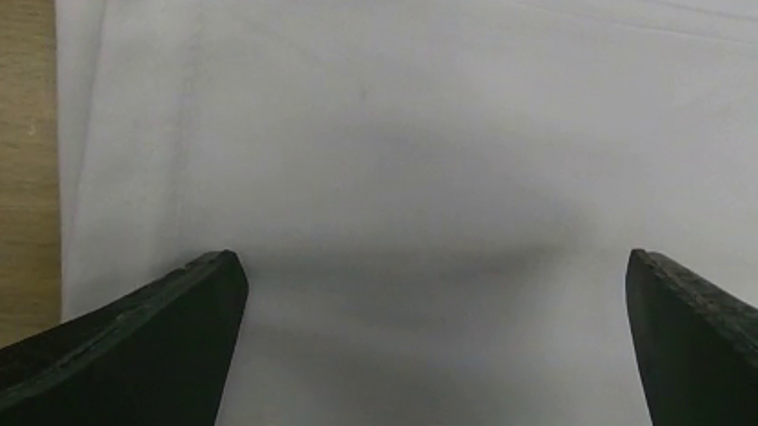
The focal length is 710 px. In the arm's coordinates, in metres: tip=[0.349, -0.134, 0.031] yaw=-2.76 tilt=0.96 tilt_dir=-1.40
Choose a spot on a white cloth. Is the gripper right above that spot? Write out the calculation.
White cloth: pixel (433, 142)
Going straight down, the gripper lands at: (415, 261)
Error right in the picture ≈ 0.004 m
Error up in the picture ≈ 0.027 m
Picture right, in the arm's axes = (cos(yaw), sin(yaw)) = (cos(-2.76), sin(-2.76)) = (-0.928, -0.372)
Picture up, in the arm's axes = (-sin(yaw), cos(yaw)) = (0.372, -0.928)
Move = error right · picture right + error up · picture up = 0.004 · (-0.928, -0.372) + 0.027 · (0.372, -0.928) = (0.006, -0.027) m
Target = tip + move = (0.349, -0.134) + (0.006, -0.027) = (0.355, -0.161) m
Length of the move = √(0.006² + (-0.027)²) = 0.028 m
Lined up (within 0.02 m)? 0.028 ≥ 0.02, so no
